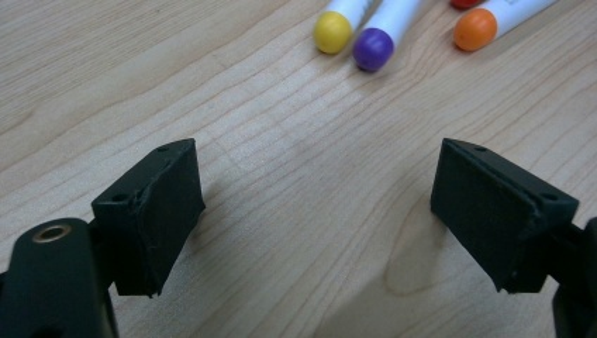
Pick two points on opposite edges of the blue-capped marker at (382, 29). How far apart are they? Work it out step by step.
Actual size ≈ 1.4 cm
Edge pixels: (369, 21), (400, 40)
Apparent size = √((400 - 369)² + (40 - 21)²) = 36 px
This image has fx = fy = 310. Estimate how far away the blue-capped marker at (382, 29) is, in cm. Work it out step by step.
Distance = focal length · actual size / apparent size = 310 · 1.4 / 36 = 12.1 cm
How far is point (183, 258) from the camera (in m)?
0.094
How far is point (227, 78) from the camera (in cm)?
12.2
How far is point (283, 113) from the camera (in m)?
0.115
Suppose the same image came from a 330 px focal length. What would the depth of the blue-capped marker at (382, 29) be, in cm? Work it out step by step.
Distance = focal length · actual size / apparent size = 330 · 1.4 / 36 = 12.8 cm
